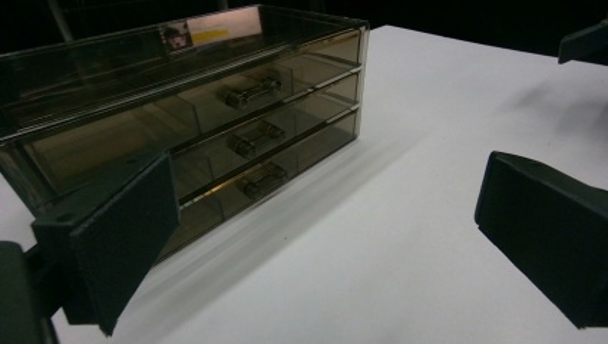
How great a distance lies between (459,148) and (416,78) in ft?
0.566

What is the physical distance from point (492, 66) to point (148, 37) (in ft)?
1.482

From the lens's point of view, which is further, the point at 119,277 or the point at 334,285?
the point at 334,285

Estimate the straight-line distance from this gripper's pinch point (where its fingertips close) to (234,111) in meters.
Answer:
0.097

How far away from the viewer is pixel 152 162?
0.262 feet

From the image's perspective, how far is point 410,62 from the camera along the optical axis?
1.560 ft

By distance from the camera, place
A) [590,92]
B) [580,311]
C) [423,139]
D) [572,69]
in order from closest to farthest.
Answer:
[580,311] → [423,139] → [590,92] → [572,69]

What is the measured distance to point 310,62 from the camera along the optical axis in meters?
0.211

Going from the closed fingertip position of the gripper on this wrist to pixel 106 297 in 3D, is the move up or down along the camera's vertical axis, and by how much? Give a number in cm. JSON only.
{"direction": "down", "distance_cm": 2.3}

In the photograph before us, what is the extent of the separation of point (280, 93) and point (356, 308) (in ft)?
0.452

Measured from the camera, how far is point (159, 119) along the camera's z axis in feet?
0.506

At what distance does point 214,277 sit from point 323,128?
13.9 cm

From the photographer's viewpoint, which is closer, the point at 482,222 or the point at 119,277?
the point at 119,277

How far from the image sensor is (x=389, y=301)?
170 millimetres

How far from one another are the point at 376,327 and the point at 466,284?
2.40 inches

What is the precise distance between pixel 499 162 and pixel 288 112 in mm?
156

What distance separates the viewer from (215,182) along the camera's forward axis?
0.646 ft

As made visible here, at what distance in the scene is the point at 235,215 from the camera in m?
0.225

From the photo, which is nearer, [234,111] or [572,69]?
[234,111]

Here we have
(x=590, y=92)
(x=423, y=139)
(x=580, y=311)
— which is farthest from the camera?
(x=590, y=92)

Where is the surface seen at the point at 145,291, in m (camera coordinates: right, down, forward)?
(-0.091, 0.069, 0.178)

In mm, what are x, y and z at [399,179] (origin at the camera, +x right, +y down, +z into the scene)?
(78, 6, 254)

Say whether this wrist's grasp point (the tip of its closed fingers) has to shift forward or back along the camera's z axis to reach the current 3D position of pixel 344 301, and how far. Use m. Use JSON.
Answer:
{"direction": "forward", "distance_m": 0.059}

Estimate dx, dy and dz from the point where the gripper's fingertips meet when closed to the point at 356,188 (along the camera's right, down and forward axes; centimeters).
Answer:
(3.1, 1.1, 13.5)

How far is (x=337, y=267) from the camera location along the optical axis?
189 mm

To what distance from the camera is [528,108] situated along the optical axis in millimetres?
348

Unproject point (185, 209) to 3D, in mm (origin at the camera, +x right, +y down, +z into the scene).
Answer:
(-72, 23, 190)
